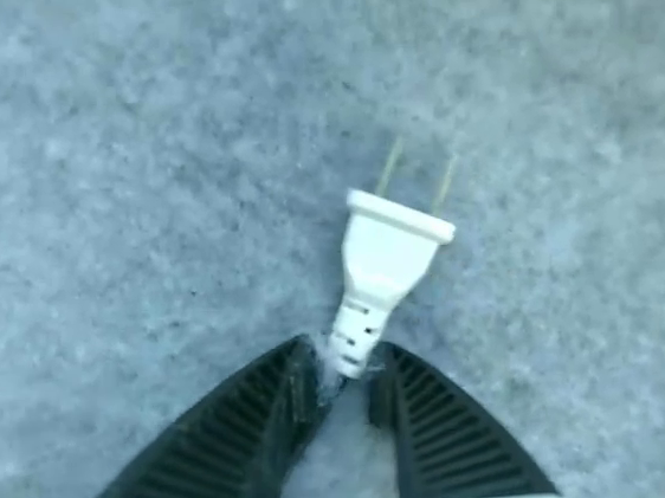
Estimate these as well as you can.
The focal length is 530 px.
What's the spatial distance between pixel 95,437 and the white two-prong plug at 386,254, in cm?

8 centimetres

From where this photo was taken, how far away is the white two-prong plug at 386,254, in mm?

112 millimetres

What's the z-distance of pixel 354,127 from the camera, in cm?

13 centimetres

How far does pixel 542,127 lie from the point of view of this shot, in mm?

121 millimetres

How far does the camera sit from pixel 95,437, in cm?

12 centimetres

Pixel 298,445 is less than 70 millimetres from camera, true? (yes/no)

no

